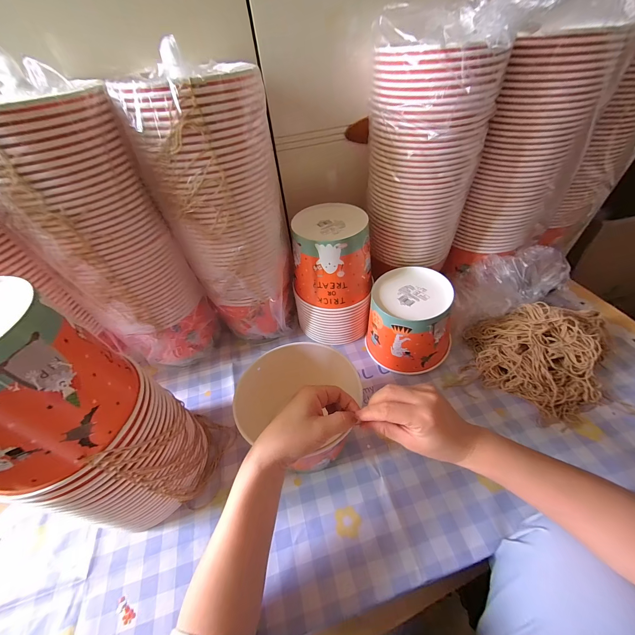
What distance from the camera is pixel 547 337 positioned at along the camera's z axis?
45.8 centimetres

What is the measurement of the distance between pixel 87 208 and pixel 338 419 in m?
0.374

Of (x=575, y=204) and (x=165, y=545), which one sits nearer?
(x=165, y=545)

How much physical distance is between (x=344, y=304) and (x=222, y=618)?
16.25 inches

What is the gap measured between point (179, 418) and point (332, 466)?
0.235 metres

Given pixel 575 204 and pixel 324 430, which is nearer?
pixel 324 430

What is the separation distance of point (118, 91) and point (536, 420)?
2.301 feet

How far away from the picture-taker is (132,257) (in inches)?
15.23

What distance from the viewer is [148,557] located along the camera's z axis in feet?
1.173

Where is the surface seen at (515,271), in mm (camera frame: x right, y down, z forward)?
(361, -85, 496)

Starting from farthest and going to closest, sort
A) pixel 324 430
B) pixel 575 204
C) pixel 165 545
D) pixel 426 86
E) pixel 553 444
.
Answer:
pixel 575 204, pixel 553 444, pixel 165 545, pixel 426 86, pixel 324 430

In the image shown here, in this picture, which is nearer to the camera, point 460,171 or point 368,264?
point 460,171

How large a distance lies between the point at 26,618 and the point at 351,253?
2.068 feet

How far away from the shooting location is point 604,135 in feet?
1.496

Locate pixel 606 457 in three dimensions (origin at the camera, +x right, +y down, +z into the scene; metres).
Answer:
(0.425, 0.207, 0.399)

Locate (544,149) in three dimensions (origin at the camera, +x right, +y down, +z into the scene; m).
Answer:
(0.338, -0.251, 0.405)

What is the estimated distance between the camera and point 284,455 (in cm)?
25.8

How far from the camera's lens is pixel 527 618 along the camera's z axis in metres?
0.271

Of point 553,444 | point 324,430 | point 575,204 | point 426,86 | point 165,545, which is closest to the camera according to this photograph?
point 324,430

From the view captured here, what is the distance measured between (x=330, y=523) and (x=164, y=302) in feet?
1.349

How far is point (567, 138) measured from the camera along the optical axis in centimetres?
39.4

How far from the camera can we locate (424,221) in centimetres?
44.6

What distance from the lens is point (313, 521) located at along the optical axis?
1.220 feet
